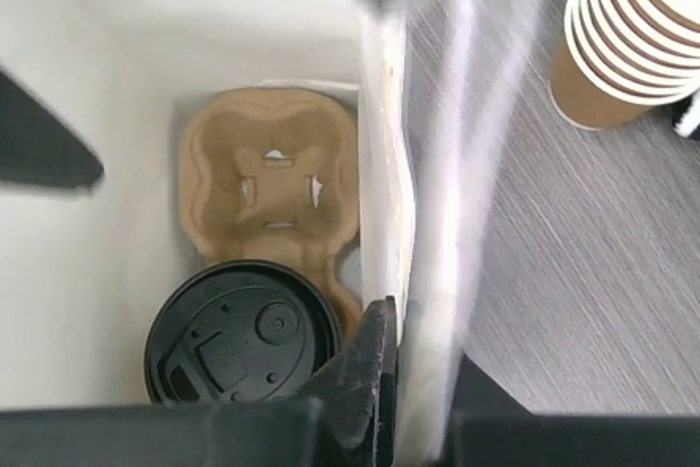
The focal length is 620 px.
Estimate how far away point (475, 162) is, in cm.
41.2
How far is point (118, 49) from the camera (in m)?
0.284
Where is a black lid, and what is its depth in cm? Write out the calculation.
Pixel: (249, 329)
Edges: (150, 333), (339, 328)
Size in pixels = √((339 − 150)² + (333 − 328)²) = 189 px
Actual size ≈ 8.5 cm
Distance from the camera = focal length × actual size / size in pixels = 620 × 8.5 / 189 = 27.9 cm
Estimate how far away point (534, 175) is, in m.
0.412
